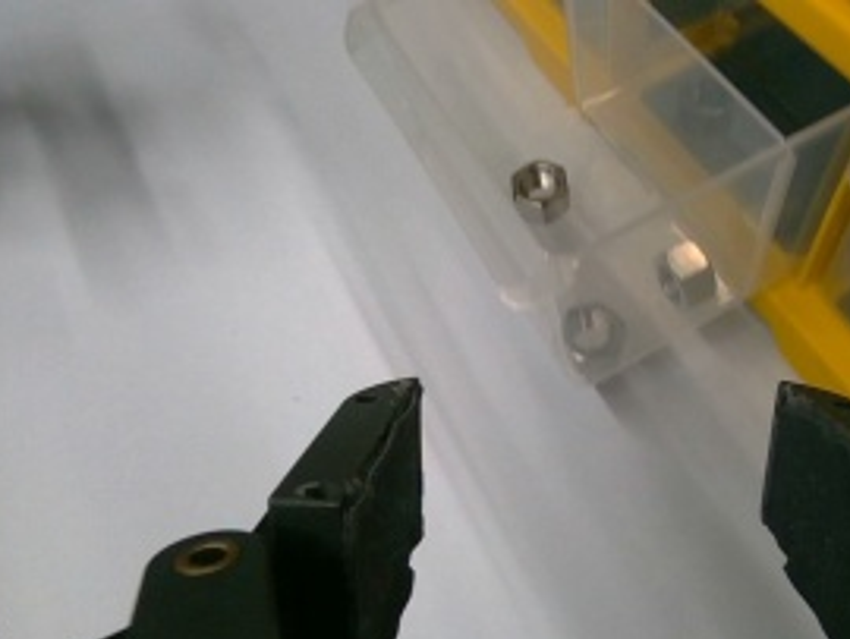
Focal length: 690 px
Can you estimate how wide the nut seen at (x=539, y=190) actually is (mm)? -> 21
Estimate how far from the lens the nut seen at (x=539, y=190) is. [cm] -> 25.7
